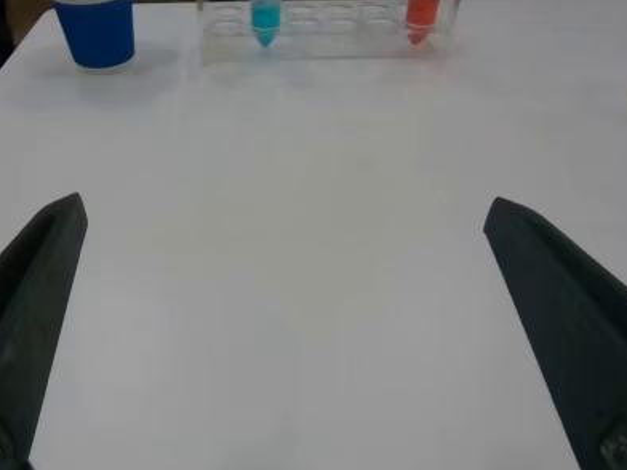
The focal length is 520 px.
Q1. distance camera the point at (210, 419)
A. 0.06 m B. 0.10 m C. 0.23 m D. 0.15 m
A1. C.

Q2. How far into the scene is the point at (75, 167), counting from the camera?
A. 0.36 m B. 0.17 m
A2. A.

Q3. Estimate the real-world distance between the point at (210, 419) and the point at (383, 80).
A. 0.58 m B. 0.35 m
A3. B.

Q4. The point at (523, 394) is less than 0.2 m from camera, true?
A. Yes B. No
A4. B.

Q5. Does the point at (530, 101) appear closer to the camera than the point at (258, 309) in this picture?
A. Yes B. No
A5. B.

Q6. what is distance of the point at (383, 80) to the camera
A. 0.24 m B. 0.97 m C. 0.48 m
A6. C.

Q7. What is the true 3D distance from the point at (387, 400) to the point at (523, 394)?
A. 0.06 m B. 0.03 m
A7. A.

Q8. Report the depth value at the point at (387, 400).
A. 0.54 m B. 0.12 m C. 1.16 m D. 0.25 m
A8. D.

